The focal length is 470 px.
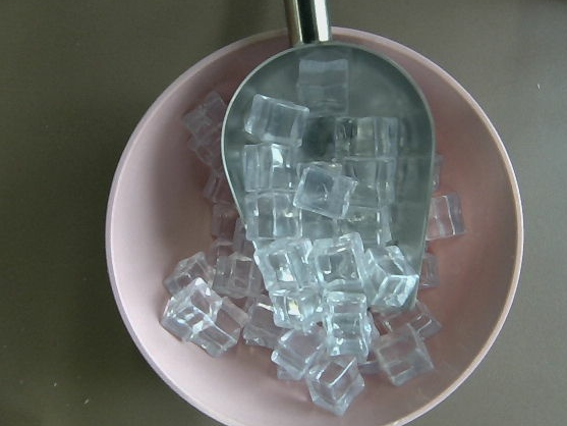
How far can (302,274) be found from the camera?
0.760 feet

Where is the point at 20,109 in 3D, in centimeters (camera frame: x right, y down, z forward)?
(-17.5, -6.9, 31.1)

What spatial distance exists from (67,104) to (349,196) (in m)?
0.206

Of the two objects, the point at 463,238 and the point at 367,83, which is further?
the point at 463,238

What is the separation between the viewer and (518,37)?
32.2 cm

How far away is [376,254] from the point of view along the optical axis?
22.9cm

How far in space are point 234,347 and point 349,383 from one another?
7.2 cm

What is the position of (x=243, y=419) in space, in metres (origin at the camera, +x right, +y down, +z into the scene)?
(-0.019, 0.100, 0.227)

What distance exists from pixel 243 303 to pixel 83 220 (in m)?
0.129

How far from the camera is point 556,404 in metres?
0.331

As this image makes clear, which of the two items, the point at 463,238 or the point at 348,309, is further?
the point at 463,238

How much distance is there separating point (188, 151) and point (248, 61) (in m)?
0.066

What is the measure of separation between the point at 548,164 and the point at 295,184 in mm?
200

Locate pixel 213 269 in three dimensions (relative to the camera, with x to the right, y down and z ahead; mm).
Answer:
(-41, 33, 271)

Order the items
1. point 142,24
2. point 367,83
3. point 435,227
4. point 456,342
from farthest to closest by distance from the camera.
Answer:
point 142,24
point 435,227
point 456,342
point 367,83

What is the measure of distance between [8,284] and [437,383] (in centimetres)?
27.5

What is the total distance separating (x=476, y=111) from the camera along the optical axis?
8.82 inches

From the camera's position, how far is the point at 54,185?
0.313 metres

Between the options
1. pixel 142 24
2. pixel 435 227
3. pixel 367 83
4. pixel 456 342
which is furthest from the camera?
pixel 142 24

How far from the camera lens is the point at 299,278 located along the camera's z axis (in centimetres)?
23.2

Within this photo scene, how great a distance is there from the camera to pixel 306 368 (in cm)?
24.4

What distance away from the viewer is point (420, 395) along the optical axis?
0.770ft

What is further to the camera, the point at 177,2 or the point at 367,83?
the point at 177,2
